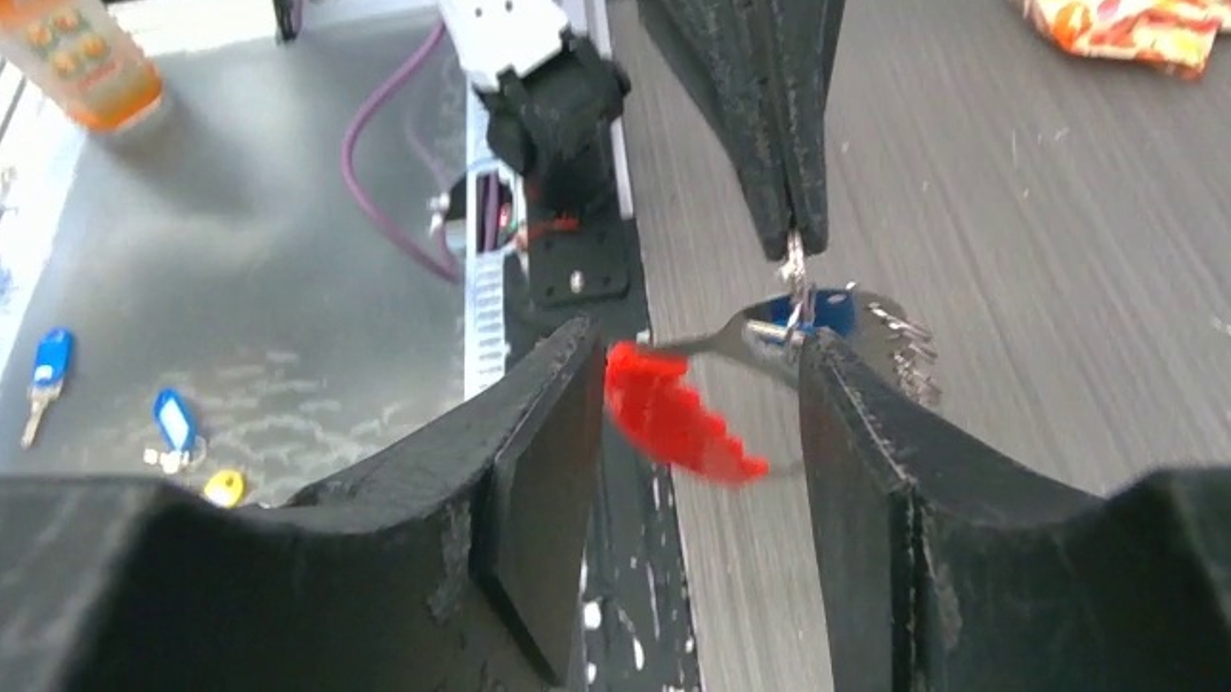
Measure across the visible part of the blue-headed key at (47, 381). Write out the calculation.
True span ≈ 7.5 cm
Edge pixels: (37, 433), (58, 328)
Span in pixels = √((58 − 37)² + (433 − 328)²) = 107 px
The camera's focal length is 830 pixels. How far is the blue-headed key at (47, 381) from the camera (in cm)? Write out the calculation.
Depth = focal length × true span / span in pixels = 830 × 7.5 / 107 = 58.2 cm
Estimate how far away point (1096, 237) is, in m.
0.58
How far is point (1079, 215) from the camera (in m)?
0.59
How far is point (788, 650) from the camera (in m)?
0.45
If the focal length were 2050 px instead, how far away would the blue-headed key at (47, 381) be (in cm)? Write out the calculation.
Depth = focal length × true span / span in pixels = 2050 × 7.5 / 107 = 143.7 cm
